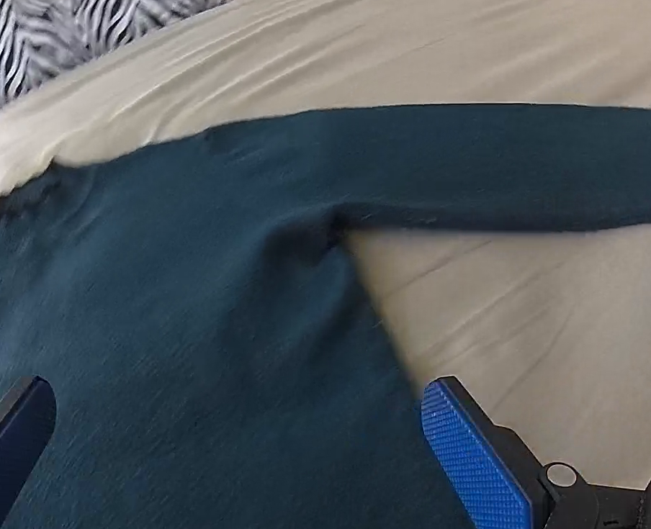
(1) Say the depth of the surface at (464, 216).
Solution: 289 mm
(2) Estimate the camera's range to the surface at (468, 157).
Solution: 319 mm
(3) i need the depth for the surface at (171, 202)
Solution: 352 mm
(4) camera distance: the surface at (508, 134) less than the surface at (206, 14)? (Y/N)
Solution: Y
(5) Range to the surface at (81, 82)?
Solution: 598 mm
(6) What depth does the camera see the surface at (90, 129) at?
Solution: 484 mm
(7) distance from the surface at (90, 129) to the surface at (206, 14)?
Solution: 309 mm
